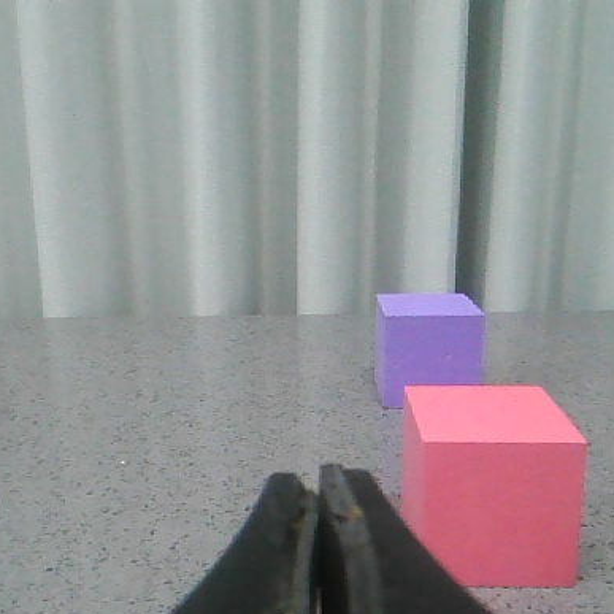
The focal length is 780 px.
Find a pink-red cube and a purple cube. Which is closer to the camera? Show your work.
Pink-red cube: pixel (492, 452), depth ≈ 28.6 cm
Purple cube: pixel (429, 332), depth ≈ 47.5 cm
Depths: 28.6 < 47.5
Answer: pink-red cube
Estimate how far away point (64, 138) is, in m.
0.673
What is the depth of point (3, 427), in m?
0.462
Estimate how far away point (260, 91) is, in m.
0.691
